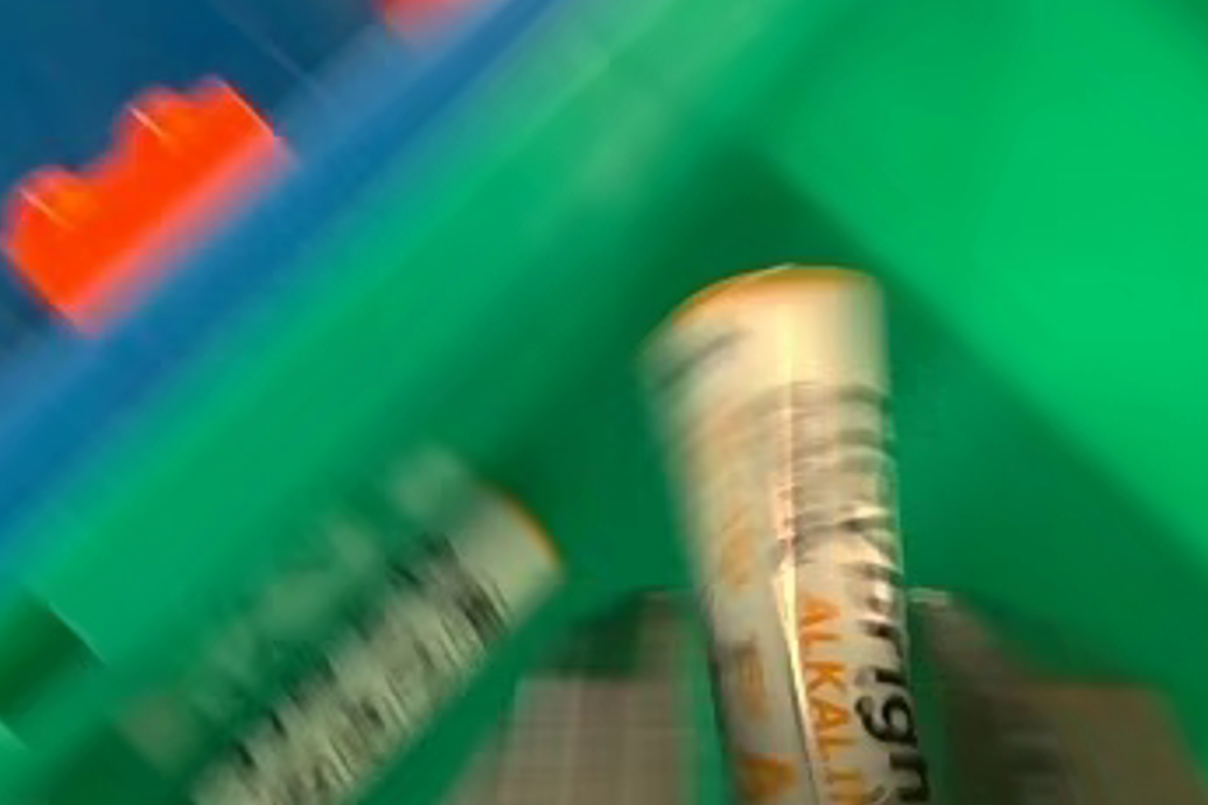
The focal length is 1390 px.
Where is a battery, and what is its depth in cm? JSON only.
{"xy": [768, 372], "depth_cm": 9.8}
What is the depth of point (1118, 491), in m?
0.181
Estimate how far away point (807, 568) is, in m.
0.095
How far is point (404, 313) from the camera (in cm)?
9.3
